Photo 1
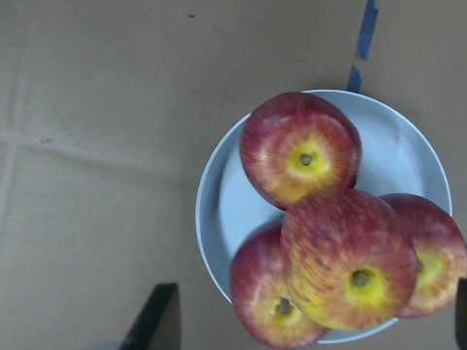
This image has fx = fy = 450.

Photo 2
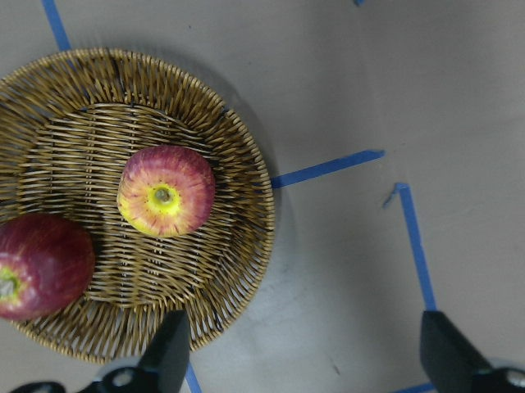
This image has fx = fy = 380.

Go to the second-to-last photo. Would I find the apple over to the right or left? right
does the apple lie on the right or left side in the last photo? left
